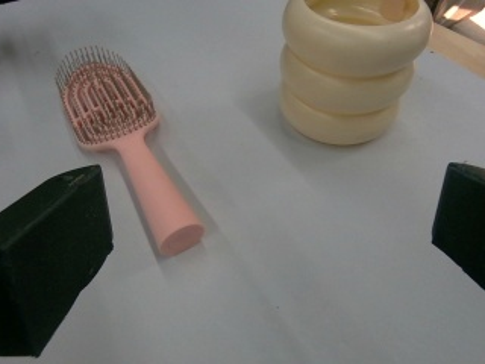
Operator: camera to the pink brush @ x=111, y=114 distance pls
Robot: 28.1 cm
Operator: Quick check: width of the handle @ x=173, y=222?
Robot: 2.4 cm
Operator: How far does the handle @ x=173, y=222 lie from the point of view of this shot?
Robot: 19.9 cm
